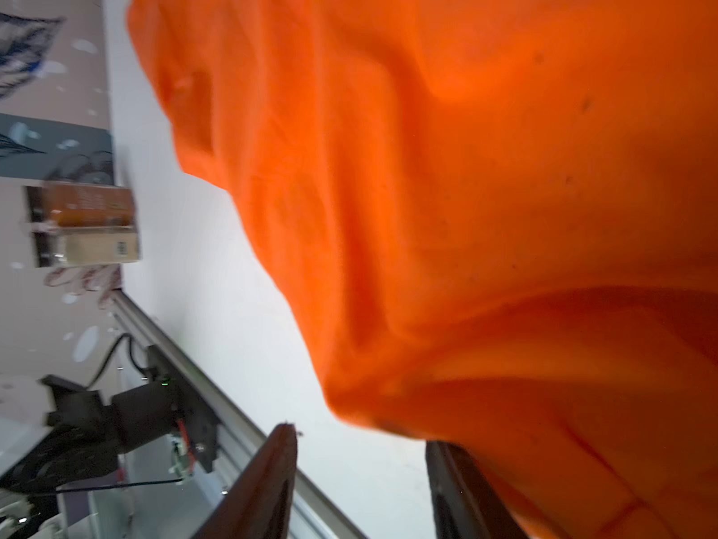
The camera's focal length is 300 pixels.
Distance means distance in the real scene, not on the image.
[INFO] distance the point at <19, 243> to the point at <355, 159>: 0.633 metres
[INFO] additional distance the point at <24, 43> beyond the point at <355, 159>: 0.308 metres
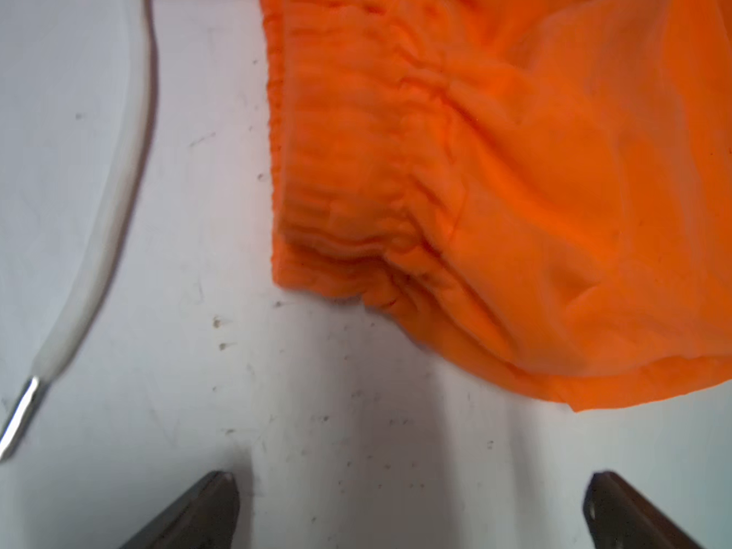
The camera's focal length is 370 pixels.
[INFO] distance the point at <353, 12> to the point at <693, 453>: 0.345 metres
